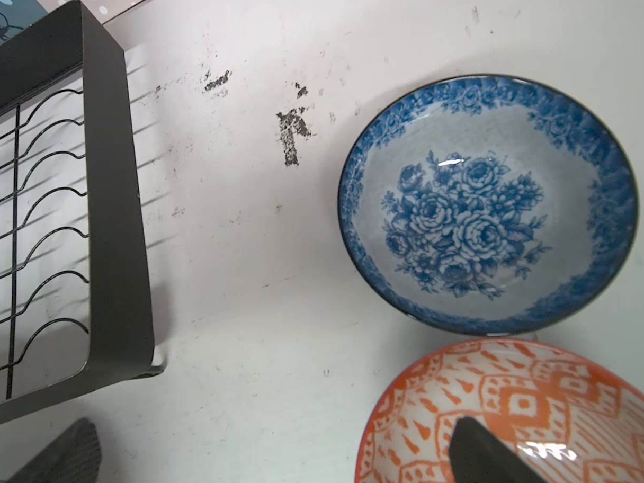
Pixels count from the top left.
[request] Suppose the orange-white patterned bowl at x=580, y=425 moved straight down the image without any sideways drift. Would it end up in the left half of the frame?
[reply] no
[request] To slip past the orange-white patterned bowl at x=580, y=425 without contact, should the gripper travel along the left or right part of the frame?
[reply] left
